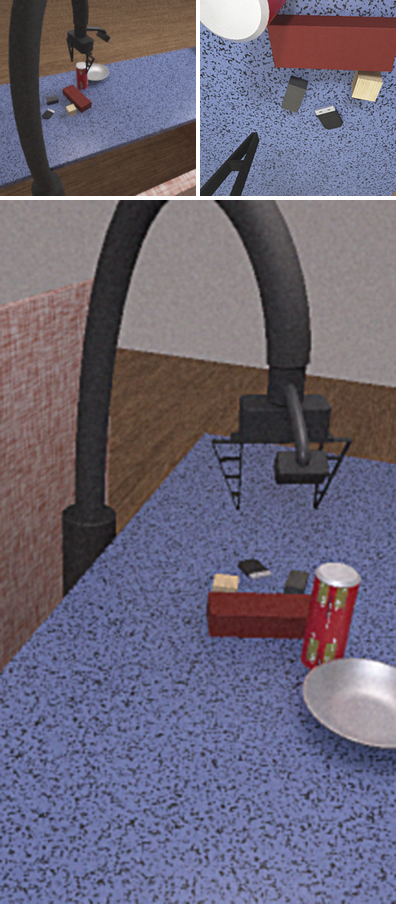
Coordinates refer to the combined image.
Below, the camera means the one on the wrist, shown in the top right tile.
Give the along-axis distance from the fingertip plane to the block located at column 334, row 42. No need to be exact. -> around 15 cm
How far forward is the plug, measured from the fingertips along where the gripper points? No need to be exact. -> around 18 cm
